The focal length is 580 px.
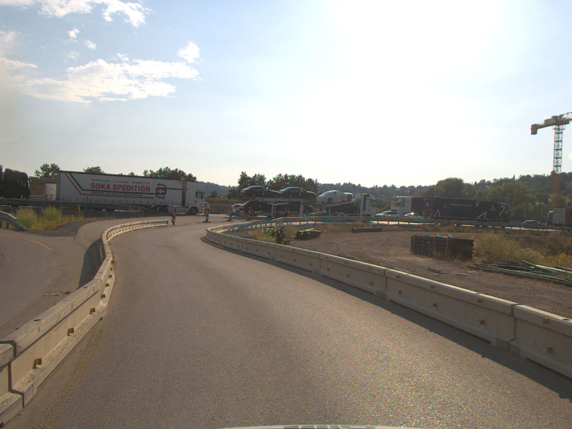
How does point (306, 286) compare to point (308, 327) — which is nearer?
point (308, 327)

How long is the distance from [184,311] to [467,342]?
14.0 feet

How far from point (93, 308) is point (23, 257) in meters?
11.4

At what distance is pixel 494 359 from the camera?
5.98 metres

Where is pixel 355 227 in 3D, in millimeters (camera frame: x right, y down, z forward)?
(8316, 1527, 68908)

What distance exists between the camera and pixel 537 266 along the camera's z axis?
22858 millimetres

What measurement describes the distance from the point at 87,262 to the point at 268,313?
30.6 feet

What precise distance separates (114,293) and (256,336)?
14.9 feet

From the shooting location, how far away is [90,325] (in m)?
7.21

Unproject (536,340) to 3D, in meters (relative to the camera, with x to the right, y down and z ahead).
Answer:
(2.63, 1.26, 6.00)

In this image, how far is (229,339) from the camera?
7.01 metres

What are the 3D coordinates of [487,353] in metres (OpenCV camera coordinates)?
(2.23, 1.46, 6.34)

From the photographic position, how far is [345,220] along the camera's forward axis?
2762 inches

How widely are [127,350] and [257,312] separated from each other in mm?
2592

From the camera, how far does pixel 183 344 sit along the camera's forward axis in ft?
22.3

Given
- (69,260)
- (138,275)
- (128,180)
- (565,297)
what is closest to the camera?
(138,275)

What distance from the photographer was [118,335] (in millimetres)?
7172

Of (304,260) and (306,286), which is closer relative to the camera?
(306,286)

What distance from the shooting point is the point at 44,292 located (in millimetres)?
10763

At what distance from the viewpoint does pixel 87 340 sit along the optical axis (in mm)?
6865

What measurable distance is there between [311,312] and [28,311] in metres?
4.22

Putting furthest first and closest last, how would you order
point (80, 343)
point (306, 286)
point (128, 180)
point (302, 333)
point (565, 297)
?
point (128, 180)
point (565, 297)
point (306, 286)
point (302, 333)
point (80, 343)
